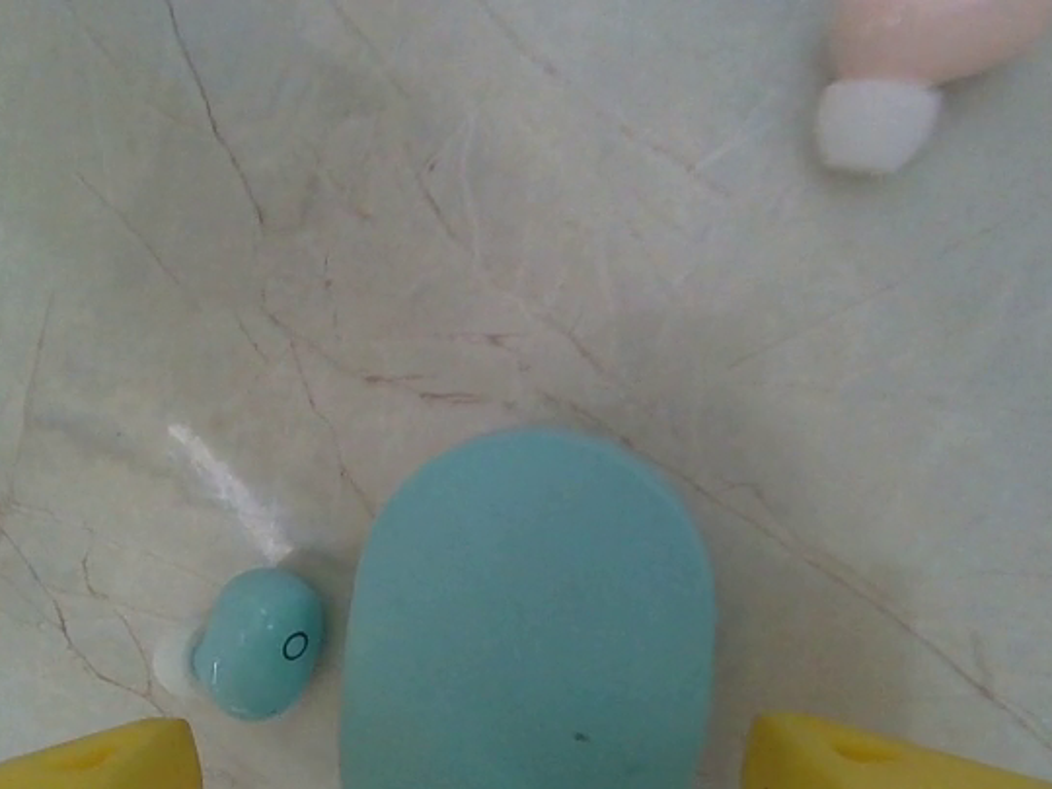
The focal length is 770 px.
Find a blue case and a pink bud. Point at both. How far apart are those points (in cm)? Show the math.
Blue case: pixel (525, 673), depth ≈ 8.1 cm
Pink bud: pixel (934, 36), depth ≈ 8.0 cm
Gap across the image ≈ 8.0 cm
Depth gap = 8.1 − 8.0 = 0.1 cm
Total distance = √(gap across the image² + depth gap²) = √(8.0² + 0.1²) = 8.0 cm
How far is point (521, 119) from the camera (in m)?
0.10
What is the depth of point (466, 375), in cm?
10.6
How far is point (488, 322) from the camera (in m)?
0.10
